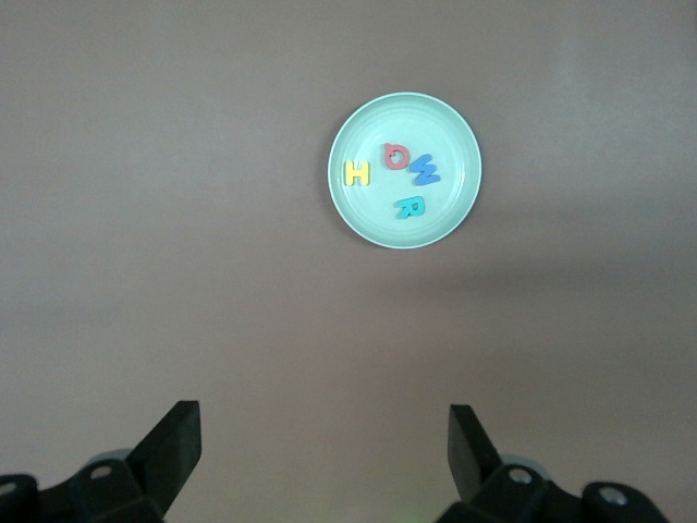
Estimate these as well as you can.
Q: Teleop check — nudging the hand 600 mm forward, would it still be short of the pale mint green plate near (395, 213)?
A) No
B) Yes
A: A
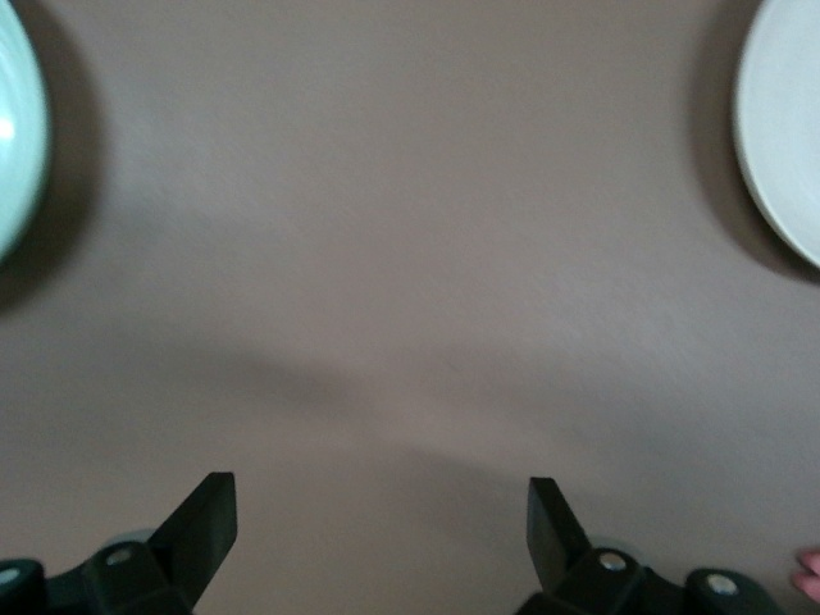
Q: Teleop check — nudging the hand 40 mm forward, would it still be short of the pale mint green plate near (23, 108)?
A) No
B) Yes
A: B
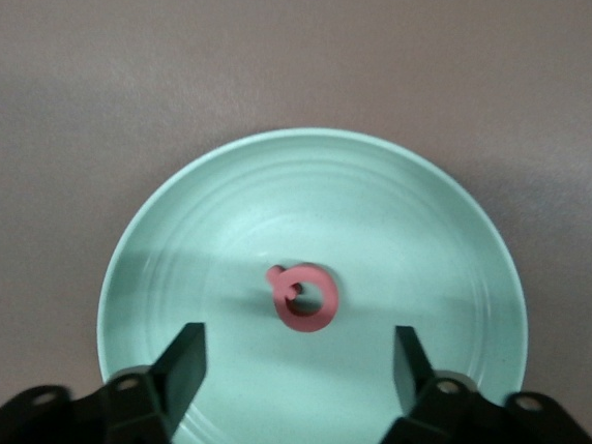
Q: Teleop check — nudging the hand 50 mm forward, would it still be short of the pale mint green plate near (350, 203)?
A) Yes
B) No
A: B
